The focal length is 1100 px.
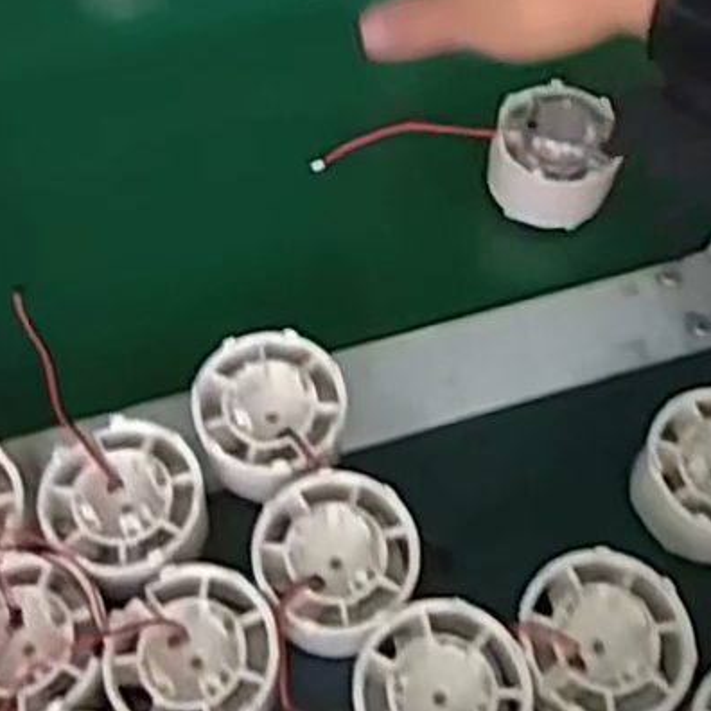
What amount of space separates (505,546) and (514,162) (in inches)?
6.07

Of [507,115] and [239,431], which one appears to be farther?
[507,115]

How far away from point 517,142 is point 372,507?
166mm

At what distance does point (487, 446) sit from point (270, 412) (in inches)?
3.29

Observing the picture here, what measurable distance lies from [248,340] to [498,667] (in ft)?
0.45

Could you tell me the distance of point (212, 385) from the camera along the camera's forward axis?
382mm

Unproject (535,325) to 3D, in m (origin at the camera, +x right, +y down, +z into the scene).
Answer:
(0.072, -0.012, 0.440)

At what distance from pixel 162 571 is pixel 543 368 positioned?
167 millimetres

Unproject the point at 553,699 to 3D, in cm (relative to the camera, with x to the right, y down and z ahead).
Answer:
(5.8, 10.1, 33.3)

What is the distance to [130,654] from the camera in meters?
0.34

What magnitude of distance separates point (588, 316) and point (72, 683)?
236 mm

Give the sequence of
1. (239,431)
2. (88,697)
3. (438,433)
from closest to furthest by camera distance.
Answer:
1. (88,697)
2. (239,431)
3. (438,433)

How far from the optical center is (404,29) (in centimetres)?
36.7

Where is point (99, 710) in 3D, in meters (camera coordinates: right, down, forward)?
(-0.076, 0.104, 0.333)

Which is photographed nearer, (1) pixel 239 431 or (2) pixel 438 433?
(1) pixel 239 431

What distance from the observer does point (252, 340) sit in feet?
1.27

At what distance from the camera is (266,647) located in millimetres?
344

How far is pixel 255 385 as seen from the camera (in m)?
0.39

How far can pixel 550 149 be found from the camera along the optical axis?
436mm

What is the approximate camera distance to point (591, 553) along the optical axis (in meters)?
0.35

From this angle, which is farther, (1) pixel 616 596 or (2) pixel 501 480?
(2) pixel 501 480

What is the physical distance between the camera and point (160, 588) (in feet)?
1.14

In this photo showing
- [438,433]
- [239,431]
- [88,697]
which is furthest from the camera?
[438,433]
